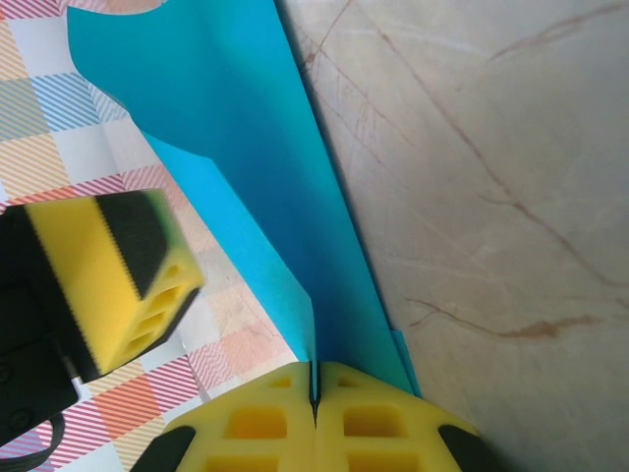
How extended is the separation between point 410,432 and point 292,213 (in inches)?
1.76

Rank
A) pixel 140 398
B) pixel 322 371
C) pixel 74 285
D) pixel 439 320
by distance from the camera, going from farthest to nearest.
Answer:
pixel 140 398 → pixel 74 285 → pixel 322 371 → pixel 439 320

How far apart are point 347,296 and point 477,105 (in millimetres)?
45

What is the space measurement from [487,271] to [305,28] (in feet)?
0.160

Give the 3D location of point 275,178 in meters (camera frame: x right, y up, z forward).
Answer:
(-0.007, 0.012, 0.079)

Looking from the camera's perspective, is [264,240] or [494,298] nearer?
[494,298]

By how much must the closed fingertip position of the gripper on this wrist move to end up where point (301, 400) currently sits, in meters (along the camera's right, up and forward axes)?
(-0.003, 0.005, -0.023)

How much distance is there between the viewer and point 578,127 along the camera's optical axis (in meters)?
0.035

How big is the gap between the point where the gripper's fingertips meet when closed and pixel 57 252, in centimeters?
8.4

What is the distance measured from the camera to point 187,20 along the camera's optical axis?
0.090 metres

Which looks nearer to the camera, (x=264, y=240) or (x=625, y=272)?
(x=625, y=272)

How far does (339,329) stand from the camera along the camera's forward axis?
0.270 feet

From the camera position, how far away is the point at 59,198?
611 mm

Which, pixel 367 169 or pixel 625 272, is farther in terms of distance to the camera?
pixel 367 169

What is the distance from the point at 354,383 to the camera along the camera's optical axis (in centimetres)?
7.8

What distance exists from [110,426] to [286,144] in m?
0.755

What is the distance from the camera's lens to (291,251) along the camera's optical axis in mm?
84

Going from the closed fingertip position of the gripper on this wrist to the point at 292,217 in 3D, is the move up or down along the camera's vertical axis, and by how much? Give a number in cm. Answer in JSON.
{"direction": "up", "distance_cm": 3.9}

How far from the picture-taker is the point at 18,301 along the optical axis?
0.123 m

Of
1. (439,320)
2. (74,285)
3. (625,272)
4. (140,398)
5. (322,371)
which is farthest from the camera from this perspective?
(140,398)

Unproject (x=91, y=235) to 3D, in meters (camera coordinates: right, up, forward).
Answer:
(-0.057, 0.001, 0.101)

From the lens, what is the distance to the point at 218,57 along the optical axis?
0.083 metres

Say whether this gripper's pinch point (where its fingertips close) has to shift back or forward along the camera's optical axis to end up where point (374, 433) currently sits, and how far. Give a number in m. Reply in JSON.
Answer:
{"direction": "back", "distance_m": 0.022}

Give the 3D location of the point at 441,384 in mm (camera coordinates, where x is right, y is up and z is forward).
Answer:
(22, -25, 65)

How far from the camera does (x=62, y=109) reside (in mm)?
608

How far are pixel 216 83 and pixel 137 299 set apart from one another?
56mm
